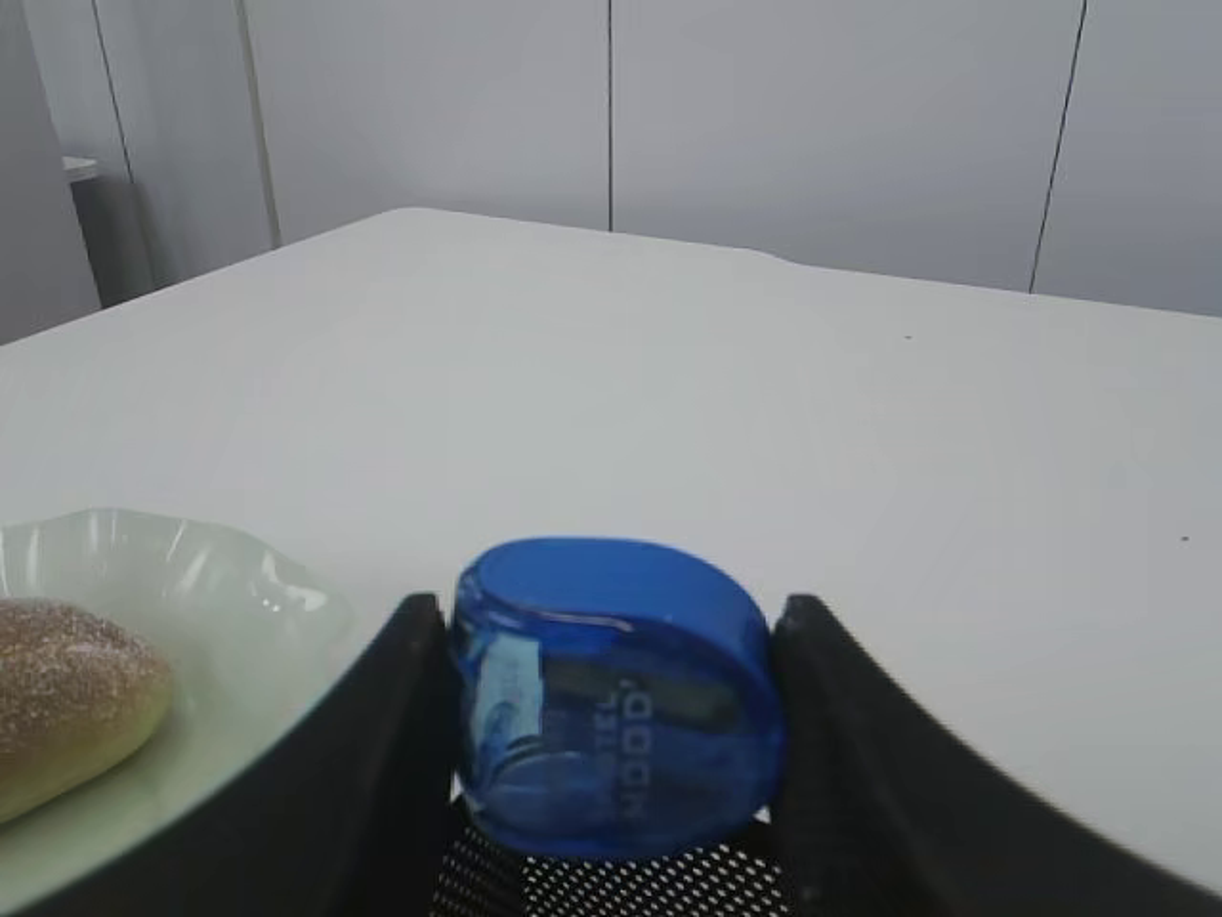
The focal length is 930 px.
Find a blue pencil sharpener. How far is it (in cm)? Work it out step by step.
Location: (615, 698)
Edges: (618, 539), (618, 860)
Apparent span = 860 - 539 = 321 px
Actual span ≈ 3.7 cm
Distance = focal length · actual span / apparent span = 930 · 3.7 / 321 = 10.7 cm
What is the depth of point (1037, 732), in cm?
32.5
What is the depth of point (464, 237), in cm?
90.6
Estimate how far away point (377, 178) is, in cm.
107.3
